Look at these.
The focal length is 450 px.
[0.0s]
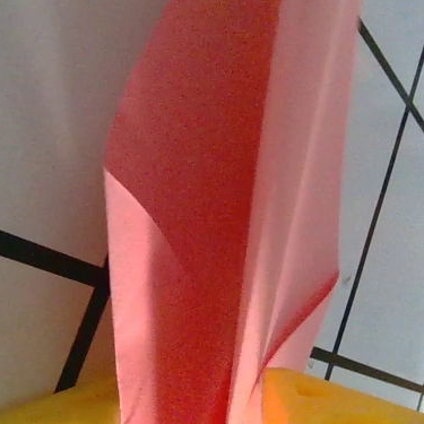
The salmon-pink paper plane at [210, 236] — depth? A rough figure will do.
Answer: About 0.10 m.
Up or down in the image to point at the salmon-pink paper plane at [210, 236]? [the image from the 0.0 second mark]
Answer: Up.
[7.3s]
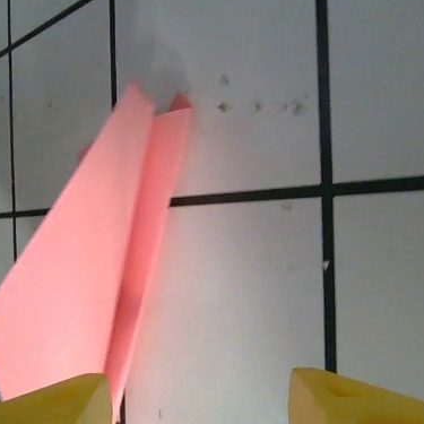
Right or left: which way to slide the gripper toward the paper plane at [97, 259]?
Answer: Left.
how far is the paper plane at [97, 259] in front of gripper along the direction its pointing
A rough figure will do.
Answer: About 0.08 m.
